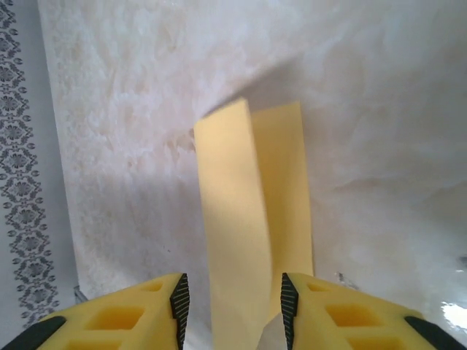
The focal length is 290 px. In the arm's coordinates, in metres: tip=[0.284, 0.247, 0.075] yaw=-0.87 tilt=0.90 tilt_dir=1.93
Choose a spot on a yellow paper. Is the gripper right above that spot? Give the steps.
Yellow paper: at (270, 235)
Going straight down, the gripper lands at: (343, 235)
Gap right in the picture ≈ -0.041 m
Gap up in the picture ≈ -0.011 m
Picture right, in the arm's axes = (cos(yaw), sin(yaw)) = (cos(-0.87), sin(-0.87)) = (0.645, -0.764)
Picture up, in the arm's axes = (-sin(yaw), cos(yaw)) = (0.764, 0.645)
Move = gap right × picture right + gap up × picture up = -0.041 × (0.645, -0.764) + (-0.011) × (0.764, 0.645) = (-0.035, 0.024) m
New position = tip + move = (0.284, 0.247) + (-0.035, 0.024) = (0.249, 0.271) m
Length of the move = √((-0.035)² + 0.024²) = 0.042 m
Lined up (within 0.02 m)? 0.042 ≥ 0.02, so no
